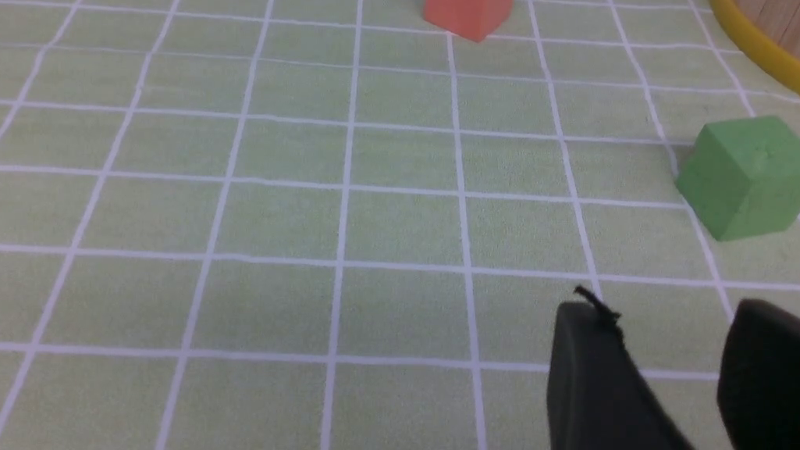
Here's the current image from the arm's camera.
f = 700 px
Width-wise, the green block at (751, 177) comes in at 4.9 cm.
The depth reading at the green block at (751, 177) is 26.3 cm.
